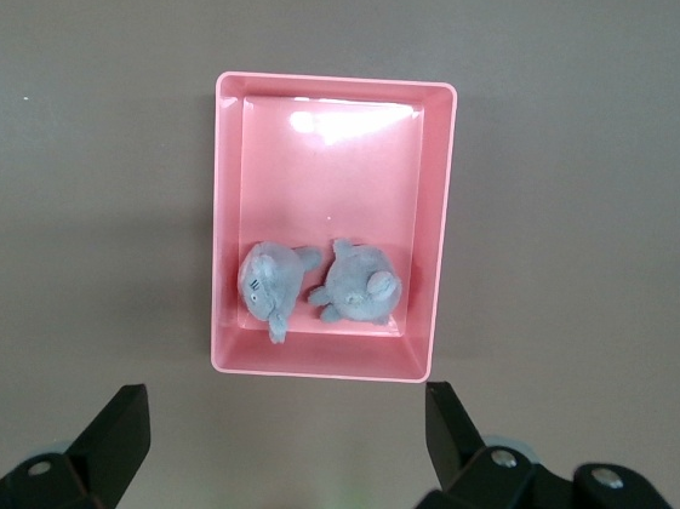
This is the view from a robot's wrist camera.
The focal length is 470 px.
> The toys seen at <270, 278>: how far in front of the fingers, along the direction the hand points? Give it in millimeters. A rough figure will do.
359 millimetres.
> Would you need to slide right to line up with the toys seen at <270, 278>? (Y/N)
N.
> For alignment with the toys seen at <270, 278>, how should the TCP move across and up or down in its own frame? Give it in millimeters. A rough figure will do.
39 millimetres left and 47 millimetres down.
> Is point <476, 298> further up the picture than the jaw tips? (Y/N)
Y.
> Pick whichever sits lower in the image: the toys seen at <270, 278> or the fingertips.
The fingertips.
